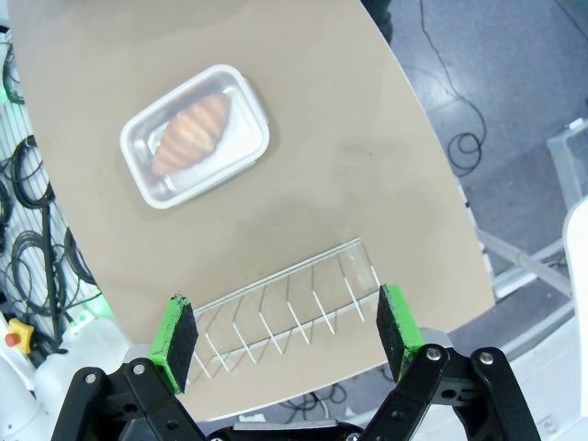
(1) Depth to the croissant near (187, 133), please.
Options: 0.472m | 0.821m
Solution: 0.472m
(2) Pixel (542, 255) closer than pixel (31, 189)?
Options: Yes | No
Solution: No
(3) Please estimate how far pixel (72, 119) lies from the croissant near (187, 133).
Options: 0.087m | 0.269m | 0.472m | 0.153m
Solution: 0.269m
(4) How far back from the lens is pixel (109, 259)?
Options: 0.860m | 0.512m
Solution: 0.512m
(5) What distance separates pixel (452, 150) from the camera?
Options: 1.257m | 0.575m
Solution: 1.257m
(6) What is the depth value of pixel (294, 100)?
Options: 0.201m | 0.676m | 0.451m | 0.301m
Solution: 0.451m
(7) does pixel (472, 90) sit closer to the lens than pixel (72, 119) does
Options: No | Yes
Solution: No
